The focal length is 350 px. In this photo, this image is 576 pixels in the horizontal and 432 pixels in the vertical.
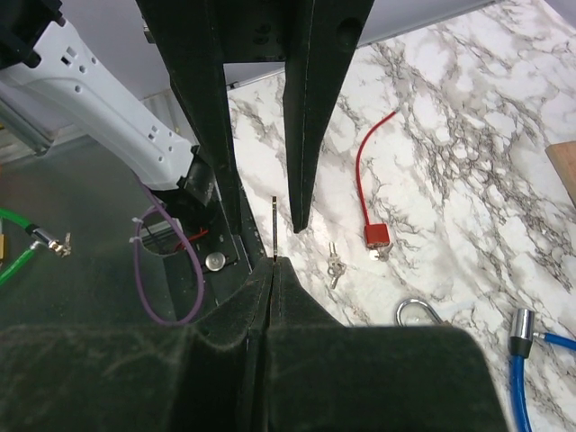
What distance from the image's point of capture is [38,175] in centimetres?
63.4

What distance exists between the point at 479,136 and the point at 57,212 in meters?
0.732

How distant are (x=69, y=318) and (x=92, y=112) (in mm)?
347

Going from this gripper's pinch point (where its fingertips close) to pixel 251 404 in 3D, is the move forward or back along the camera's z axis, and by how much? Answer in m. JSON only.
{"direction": "back", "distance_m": 0.089}

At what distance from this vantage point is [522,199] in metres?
0.543

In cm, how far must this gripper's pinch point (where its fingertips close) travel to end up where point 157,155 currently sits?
29.8

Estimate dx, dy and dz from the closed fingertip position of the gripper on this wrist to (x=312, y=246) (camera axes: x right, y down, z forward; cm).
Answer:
(4.0, 2.3, 39.2)

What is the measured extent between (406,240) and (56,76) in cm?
46.7

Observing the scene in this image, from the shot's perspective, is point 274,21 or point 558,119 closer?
point 274,21

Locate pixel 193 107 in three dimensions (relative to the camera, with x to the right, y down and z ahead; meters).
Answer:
(-0.031, -0.036, 0.113)

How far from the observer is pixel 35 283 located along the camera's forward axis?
0.549 metres

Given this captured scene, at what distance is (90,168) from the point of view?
2.072 ft

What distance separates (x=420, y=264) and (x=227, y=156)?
0.453m

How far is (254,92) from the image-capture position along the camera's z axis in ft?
2.217

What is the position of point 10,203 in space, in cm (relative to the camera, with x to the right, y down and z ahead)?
(-49.2, -2.5, 61.4)

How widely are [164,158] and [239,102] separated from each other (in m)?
0.309

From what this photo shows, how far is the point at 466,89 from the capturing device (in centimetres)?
63.8

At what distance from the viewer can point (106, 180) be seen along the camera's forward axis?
617 millimetres

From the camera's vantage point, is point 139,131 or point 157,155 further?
point 157,155

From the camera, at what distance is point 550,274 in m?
0.494

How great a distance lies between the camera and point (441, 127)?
0.609 meters

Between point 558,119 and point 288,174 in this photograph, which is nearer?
point 288,174

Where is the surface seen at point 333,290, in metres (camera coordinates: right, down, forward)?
(0.062, 0.104, 0.511)

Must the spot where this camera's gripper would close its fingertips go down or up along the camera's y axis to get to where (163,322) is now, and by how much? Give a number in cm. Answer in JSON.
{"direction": "down", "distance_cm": 12.9}

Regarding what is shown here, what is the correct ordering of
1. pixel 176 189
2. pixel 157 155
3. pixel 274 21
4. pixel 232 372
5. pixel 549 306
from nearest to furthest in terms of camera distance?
pixel 232 372 < pixel 274 21 < pixel 157 155 < pixel 176 189 < pixel 549 306

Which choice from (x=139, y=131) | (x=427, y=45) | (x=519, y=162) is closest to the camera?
(x=139, y=131)

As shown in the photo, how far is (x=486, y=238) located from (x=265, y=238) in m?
0.331
